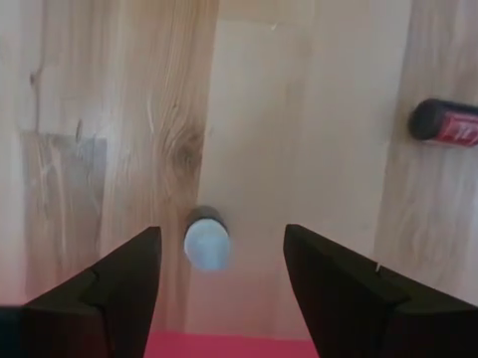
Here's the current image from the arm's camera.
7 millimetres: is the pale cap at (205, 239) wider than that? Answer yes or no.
Yes.
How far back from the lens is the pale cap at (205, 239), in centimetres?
About 12.0 centimetres.
